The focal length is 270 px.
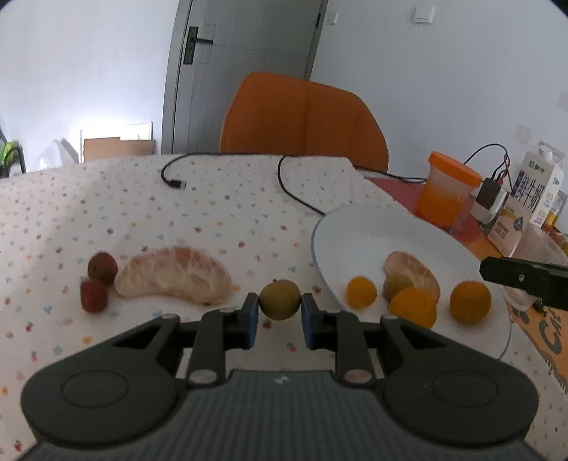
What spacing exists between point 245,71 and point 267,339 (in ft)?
5.193

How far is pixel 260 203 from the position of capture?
12.25 inches

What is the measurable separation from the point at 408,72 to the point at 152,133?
138.6cm

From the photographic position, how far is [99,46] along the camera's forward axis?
0.899m

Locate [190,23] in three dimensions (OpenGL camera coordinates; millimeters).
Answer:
(-498, 1171, -1030)

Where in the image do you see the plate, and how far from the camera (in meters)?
(355, 220), 0.264 meters

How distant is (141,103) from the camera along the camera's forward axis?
122.3 cm

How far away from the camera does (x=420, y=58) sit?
764mm

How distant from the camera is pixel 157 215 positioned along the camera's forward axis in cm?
25.2

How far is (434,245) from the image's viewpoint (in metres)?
0.268

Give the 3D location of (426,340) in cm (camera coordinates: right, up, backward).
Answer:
(4.9, -3.5, -7.4)

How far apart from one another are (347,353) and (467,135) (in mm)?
936

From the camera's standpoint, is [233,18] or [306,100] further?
[233,18]

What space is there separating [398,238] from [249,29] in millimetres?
1535

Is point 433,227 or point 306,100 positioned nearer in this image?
point 433,227

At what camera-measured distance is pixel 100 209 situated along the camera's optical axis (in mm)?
240

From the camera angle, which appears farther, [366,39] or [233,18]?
[233,18]

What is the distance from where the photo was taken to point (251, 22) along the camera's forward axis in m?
1.146
